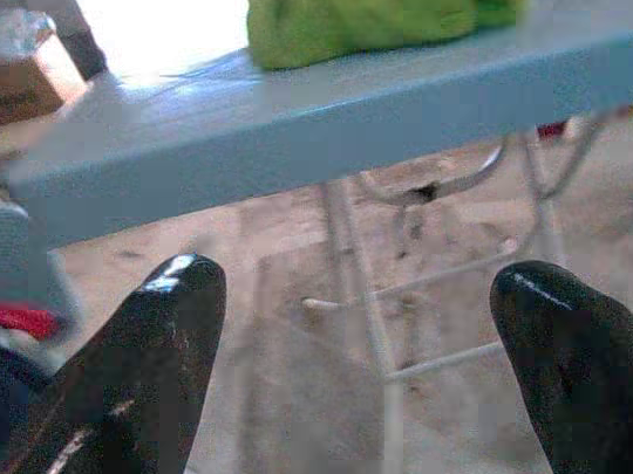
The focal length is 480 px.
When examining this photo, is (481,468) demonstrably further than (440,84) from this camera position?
Yes

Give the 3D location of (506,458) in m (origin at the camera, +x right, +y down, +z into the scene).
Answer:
(0.339, 0.394, 0.819)

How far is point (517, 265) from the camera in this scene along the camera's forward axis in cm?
9.4

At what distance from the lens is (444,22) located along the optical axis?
11.07 inches

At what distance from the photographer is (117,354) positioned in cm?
6.4

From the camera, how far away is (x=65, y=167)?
0.810 ft

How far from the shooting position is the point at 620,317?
0.227ft

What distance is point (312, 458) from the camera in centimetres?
89.7

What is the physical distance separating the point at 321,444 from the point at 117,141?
0.81 metres

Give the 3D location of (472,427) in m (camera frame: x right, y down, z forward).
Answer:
(0.296, 0.362, 0.876)

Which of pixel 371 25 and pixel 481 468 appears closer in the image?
pixel 371 25

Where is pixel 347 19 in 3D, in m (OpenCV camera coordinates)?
(0.019, -0.132, 0.293)

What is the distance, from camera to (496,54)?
25.5 cm

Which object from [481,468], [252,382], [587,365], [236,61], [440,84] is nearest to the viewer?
[587,365]

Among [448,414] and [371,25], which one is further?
[448,414]

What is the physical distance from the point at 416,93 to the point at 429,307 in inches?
38.60

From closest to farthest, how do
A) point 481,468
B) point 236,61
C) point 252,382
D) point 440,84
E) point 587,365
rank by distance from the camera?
point 587,365 < point 440,84 < point 236,61 < point 481,468 < point 252,382

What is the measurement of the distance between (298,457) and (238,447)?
132 mm

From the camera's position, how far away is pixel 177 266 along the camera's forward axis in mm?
90

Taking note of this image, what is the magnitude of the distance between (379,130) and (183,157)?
104 mm

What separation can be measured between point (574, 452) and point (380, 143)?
208 millimetres

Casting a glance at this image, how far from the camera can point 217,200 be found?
26.6 centimetres

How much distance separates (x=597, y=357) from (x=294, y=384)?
1045 mm
